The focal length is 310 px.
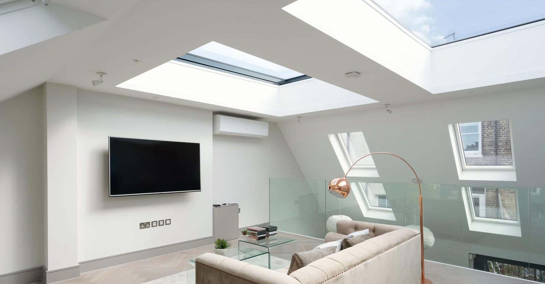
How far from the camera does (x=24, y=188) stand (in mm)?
4020

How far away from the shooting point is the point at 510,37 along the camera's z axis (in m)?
3.97

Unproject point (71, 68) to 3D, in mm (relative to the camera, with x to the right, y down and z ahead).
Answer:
(-2211, -807, 3463)

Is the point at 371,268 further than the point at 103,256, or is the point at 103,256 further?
the point at 103,256

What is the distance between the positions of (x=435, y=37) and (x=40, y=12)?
4.34 m

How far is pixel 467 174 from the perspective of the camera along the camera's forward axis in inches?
225

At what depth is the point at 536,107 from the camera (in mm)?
4277

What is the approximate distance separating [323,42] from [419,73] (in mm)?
2098

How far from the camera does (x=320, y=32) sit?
259cm

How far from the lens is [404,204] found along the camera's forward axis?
16.1 ft

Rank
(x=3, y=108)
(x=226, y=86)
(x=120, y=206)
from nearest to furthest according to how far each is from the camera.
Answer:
(x=3, y=108), (x=120, y=206), (x=226, y=86)

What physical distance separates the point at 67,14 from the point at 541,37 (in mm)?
4825

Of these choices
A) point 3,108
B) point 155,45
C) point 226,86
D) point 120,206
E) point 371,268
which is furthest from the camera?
point 226,86

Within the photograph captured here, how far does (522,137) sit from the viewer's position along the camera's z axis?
464cm

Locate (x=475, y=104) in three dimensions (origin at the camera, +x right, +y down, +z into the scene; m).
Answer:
(3.03, -0.57, 4.71)

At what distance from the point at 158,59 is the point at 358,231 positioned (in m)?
2.89

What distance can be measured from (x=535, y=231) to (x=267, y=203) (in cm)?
481

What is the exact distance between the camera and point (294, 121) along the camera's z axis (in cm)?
711

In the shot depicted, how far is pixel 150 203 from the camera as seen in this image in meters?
5.07

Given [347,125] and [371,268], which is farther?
[347,125]

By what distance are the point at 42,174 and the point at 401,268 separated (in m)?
4.46

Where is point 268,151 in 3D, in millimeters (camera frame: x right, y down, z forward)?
(-97, 217, 7395)

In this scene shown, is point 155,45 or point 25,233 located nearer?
point 155,45
